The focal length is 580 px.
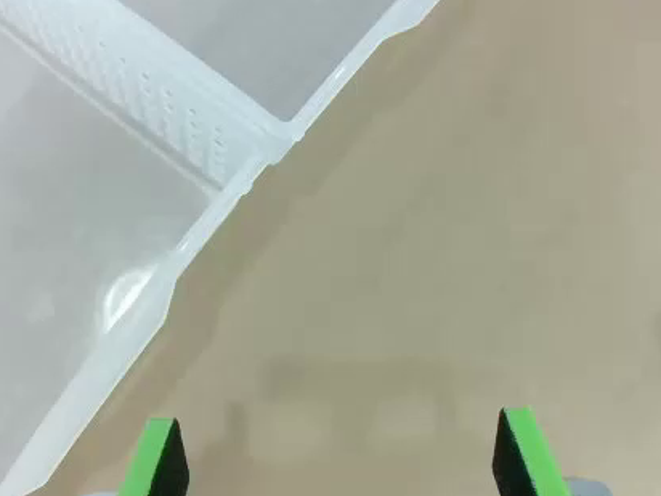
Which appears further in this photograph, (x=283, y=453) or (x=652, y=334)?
(x=652, y=334)

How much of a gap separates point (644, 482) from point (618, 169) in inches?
7.05

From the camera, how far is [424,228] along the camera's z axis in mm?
279

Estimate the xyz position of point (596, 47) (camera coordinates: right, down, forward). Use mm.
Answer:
(161, -123, 315)

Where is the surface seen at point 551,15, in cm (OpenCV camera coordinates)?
(13.2, -14.0, 31.3)

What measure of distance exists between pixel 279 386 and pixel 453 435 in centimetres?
8.6

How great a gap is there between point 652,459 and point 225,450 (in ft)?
0.766

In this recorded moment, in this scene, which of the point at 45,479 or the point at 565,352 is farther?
the point at 565,352

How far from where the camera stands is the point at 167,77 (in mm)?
205

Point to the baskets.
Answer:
[236, 172]

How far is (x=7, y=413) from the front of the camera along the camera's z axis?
0.232 metres

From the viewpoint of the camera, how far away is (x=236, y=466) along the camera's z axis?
24.7cm

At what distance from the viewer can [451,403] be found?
267 mm

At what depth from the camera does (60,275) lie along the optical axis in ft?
0.810

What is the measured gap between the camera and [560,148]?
0.299 meters

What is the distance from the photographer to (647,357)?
0.946 ft

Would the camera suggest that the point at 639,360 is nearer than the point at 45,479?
No

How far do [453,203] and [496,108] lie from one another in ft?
0.198
